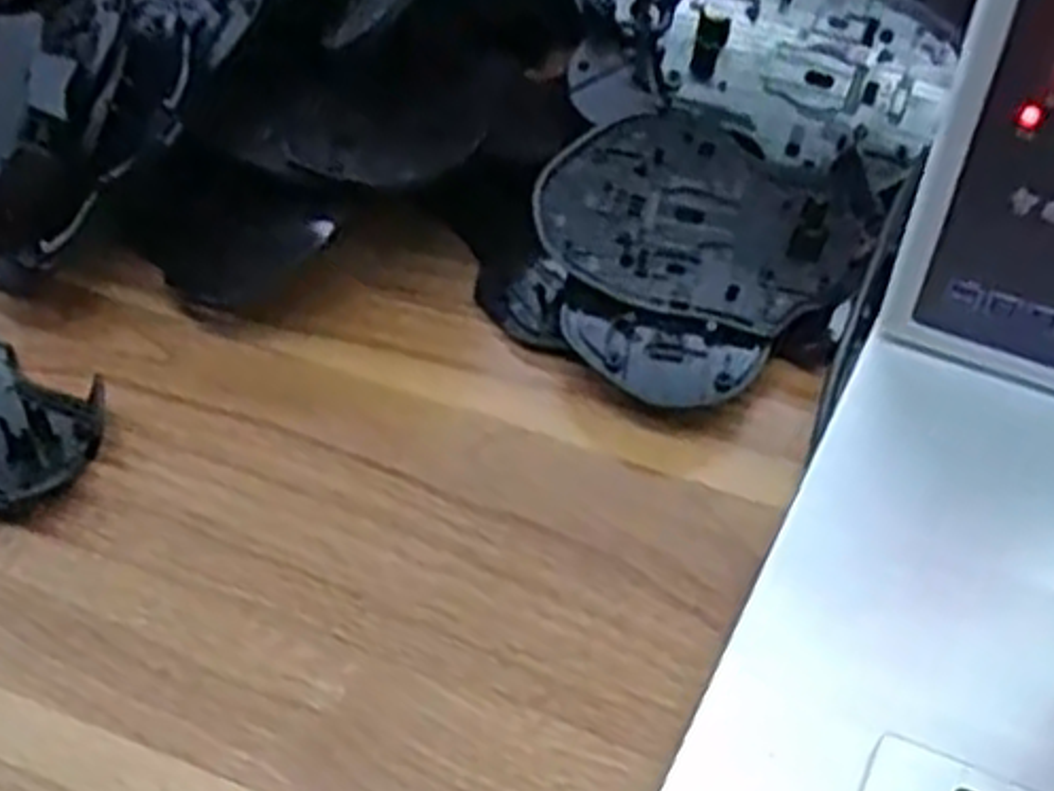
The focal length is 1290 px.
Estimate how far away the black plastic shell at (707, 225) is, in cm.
46.2
